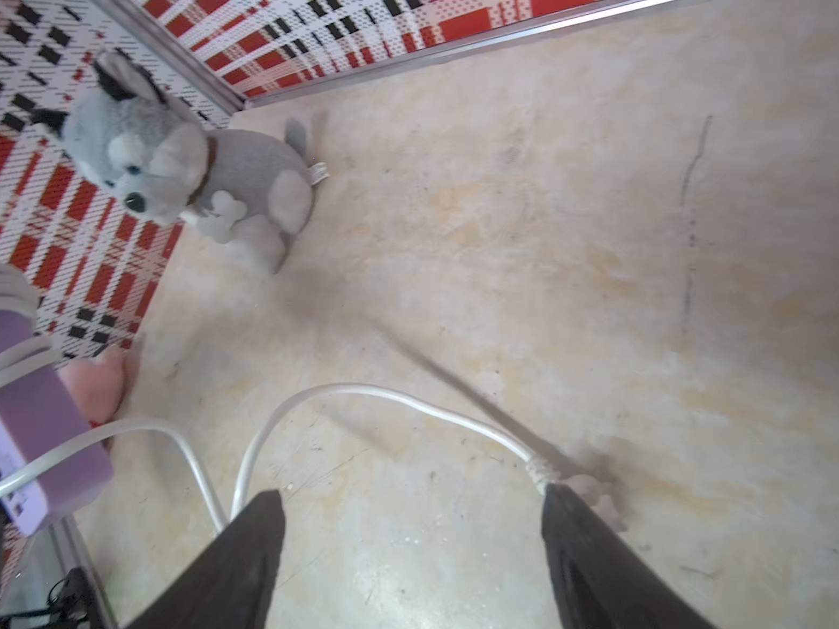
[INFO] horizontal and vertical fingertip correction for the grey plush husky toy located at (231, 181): left 19.5 centimetres / up 3.5 centimetres
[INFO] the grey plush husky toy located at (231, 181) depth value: 38.9 centimetres
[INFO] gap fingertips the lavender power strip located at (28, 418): 22.3 centimetres
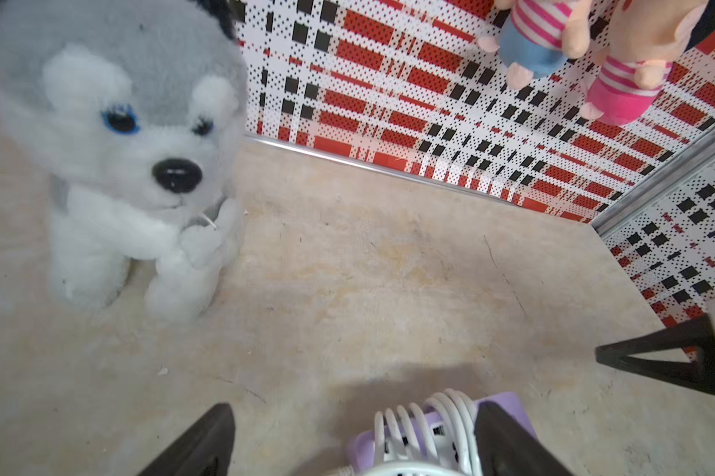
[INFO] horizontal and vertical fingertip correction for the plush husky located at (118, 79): left 9.9 centimetres / up 9.5 centimetres
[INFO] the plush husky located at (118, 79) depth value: 12.2 centimetres
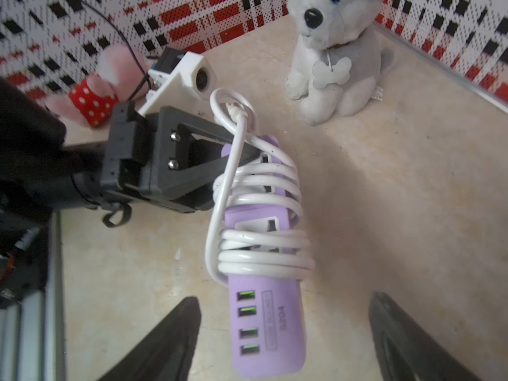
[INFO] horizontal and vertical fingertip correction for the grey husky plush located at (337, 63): right 7.1 centimetres / up 10.0 centimetres
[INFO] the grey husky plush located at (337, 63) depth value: 29.5 centimetres
